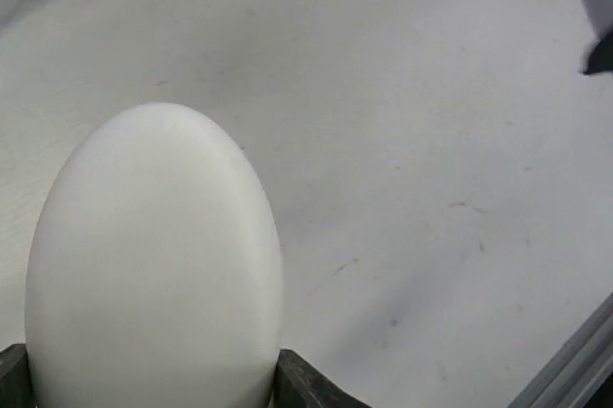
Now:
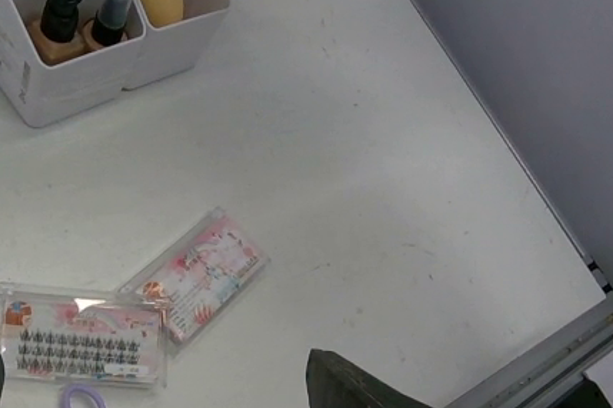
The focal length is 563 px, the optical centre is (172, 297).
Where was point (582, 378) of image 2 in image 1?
out of view
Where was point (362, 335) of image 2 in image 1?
[396, 358]
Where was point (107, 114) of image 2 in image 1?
[1, 51]
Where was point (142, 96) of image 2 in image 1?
[58, 3]
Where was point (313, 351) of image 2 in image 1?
on the gripper
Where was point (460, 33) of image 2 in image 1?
out of view
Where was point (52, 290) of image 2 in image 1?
out of view
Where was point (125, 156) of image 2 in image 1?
[40, 130]
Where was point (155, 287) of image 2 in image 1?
hidden
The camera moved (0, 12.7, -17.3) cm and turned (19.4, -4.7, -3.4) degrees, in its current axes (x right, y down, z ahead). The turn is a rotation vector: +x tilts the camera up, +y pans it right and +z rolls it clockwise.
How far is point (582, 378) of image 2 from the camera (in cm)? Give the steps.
Same point in image 1: out of view, so can't triangulate
Estimated depth ≈ 55.5 cm
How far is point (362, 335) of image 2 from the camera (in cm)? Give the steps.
Same point in image 1: (396, 358)
Lens distortion: small
With the camera's turn undone = (396, 358) rotated by (-19.4, 4.7, 3.4) degrees = (469, 591)
Parallax in y = 591 - 335 = 256 px
Pixels from centre = 591 - 297 = 294 px
Depth = (focal length * move down - pixels from centre * move ahead) / parallax = (563 * 12.7 - 294 * (-17.3)) / 256 = (7150.1 - (-5086.2)) / 256 = 12236.3 / 256 = 47.8 cm
